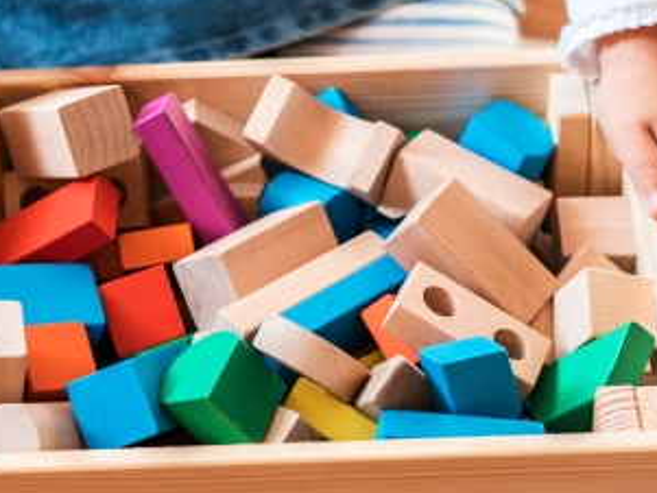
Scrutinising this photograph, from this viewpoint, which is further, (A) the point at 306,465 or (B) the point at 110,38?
(B) the point at 110,38

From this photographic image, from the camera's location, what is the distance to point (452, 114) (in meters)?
0.89

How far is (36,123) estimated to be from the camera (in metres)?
0.82

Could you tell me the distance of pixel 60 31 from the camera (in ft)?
3.23

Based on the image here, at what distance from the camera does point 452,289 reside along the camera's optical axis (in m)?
0.76

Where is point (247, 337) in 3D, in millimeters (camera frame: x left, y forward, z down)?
(40, 741, 45)

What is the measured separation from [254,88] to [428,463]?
0.98ft

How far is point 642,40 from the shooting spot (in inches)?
32.7

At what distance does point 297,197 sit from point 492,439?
230 millimetres

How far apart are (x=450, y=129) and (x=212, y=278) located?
20 centimetres

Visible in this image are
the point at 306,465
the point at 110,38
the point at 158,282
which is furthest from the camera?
the point at 110,38

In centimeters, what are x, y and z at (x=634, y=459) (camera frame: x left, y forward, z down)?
(-13, 66, 9)

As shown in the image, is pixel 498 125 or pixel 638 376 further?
pixel 498 125

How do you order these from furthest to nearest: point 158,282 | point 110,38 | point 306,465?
point 110,38 > point 158,282 > point 306,465

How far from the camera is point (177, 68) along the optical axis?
2.82ft

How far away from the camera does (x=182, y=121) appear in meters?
0.82

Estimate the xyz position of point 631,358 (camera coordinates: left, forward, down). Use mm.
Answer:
(-141, 703, 53)

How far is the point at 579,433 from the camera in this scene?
696 mm

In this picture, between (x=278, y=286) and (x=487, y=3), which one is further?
(x=487, y=3)

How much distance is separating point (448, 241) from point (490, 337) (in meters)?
0.05

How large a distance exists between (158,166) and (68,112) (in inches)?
2.3

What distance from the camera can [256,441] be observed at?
699 mm

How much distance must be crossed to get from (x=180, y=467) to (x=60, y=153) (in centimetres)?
23
